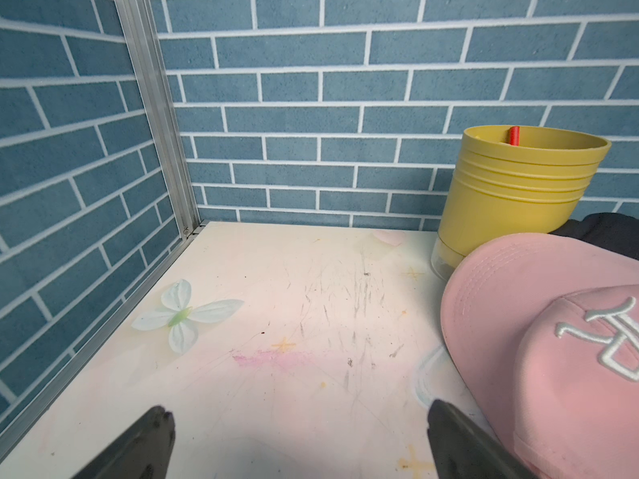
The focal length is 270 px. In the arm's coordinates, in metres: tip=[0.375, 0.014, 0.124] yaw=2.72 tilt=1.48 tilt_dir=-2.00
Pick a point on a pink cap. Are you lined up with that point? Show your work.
Pink cap: at (570, 351)
Where the gripper would land if lowered vertically: below the picture
Offset right in the picture: about 0.157 m
Offset up in the picture: about 0.050 m
Picture right, in the arm's axes = (cos(yaw), sin(yaw)) = (cos(2.72), sin(2.72)) = (-0.912, 0.409)
Picture up, in the arm's axes = (-sin(yaw), cos(yaw)) = (-0.409, -0.912)
Move = offset right * picture right + offset up * picture up = 0.157 * (-0.912, 0.409) + 0.050 * (-0.409, -0.912) = (-0.164, 0.019) m
Target = tip + move = (0.375, 0.014) + (-0.164, 0.019) = (0.211, 0.033) m
Length of the move = sqrt((-0.164)^2 + 0.019^2) = 0.165 m
Lined up (within 0.02 m)? 0.165 >= 0.02, so no
